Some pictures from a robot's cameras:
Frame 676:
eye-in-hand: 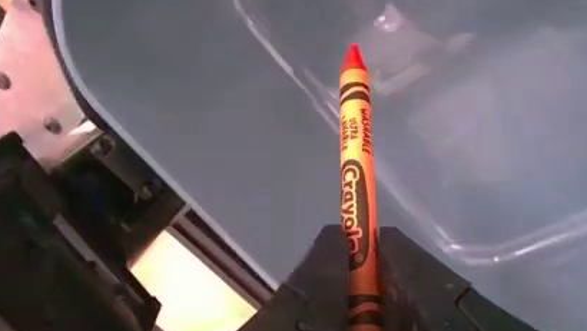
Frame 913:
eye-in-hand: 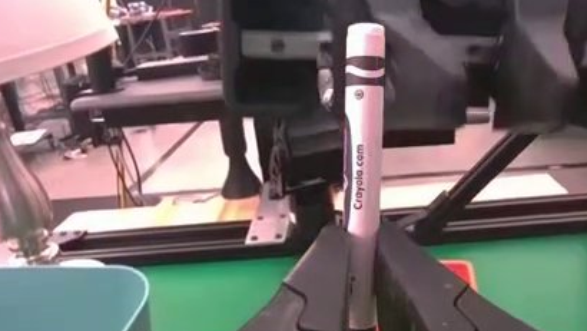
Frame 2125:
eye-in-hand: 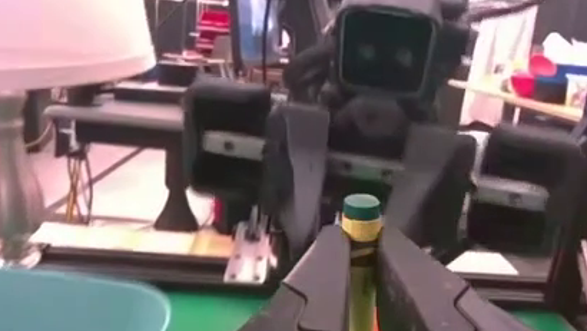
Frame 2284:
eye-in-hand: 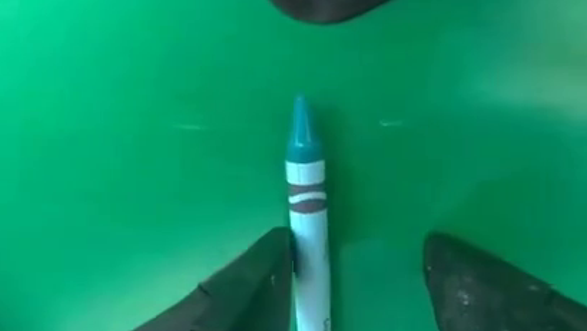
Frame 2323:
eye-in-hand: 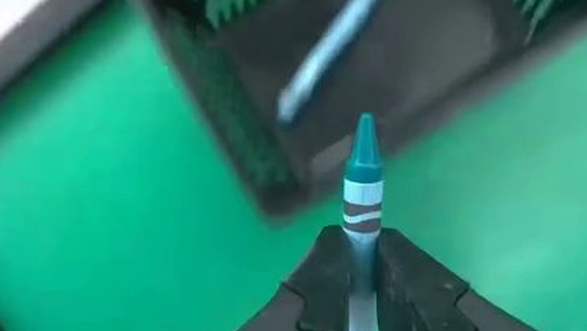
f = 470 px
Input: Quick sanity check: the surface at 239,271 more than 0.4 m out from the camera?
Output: no
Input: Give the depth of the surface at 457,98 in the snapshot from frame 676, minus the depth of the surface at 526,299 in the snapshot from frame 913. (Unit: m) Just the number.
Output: -0.254
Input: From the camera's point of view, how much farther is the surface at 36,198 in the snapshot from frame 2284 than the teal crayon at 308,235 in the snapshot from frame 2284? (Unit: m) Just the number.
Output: 0.024
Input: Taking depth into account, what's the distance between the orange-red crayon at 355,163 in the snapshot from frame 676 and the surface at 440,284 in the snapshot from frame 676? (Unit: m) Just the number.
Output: 0.041
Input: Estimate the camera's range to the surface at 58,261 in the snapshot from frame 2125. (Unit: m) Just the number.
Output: 0.605
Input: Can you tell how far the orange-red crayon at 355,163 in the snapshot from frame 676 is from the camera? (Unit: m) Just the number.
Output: 0.109
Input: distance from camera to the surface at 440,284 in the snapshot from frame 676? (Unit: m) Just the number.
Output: 0.074
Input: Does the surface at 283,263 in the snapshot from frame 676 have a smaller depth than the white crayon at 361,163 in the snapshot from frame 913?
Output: no
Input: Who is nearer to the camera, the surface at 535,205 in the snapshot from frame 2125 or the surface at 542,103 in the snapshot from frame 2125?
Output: surface at 535,205 in the snapshot from frame 2125
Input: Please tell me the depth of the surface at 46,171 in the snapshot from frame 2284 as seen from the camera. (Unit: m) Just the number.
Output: 0.119
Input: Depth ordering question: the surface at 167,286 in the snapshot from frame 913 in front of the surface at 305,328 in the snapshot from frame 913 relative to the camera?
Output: no
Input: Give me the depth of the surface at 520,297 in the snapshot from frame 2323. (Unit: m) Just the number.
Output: 0.198
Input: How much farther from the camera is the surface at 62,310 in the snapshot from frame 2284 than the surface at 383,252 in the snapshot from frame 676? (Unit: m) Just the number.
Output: 0.041
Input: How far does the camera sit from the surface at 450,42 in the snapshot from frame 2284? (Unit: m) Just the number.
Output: 0.087
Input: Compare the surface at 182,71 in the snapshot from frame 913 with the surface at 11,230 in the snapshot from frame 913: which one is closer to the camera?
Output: surface at 11,230 in the snapshot from frame 913
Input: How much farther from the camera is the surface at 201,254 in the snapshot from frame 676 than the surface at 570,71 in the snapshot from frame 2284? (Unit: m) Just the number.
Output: 0.204
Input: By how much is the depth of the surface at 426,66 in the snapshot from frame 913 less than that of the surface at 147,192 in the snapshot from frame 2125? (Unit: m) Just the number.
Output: 3.090
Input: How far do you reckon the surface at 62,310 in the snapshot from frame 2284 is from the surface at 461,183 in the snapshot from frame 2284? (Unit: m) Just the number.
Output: 0.111
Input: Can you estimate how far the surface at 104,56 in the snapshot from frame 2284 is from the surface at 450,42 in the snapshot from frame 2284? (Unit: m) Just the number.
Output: 0.075
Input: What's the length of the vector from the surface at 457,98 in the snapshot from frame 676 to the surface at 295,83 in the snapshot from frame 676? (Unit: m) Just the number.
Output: 0.066
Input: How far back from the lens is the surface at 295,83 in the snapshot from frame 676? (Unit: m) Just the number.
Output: 0.194
